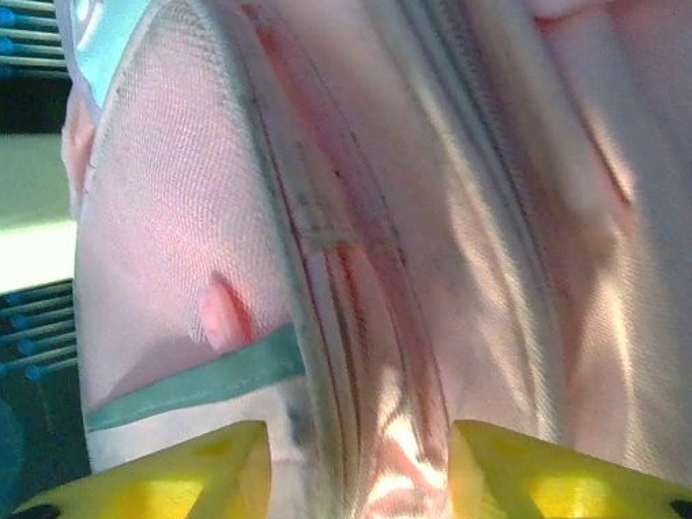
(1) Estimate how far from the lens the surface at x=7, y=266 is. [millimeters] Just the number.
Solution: 498
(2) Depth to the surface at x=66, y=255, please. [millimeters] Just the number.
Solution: 531
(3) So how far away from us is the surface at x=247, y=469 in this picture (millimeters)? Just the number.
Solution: 77
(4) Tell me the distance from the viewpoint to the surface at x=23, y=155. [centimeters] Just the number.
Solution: 50.0
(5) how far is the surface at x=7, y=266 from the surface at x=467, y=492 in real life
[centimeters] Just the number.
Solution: 53.6
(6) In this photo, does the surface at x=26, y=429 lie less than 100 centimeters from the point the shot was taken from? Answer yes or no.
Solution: Yes
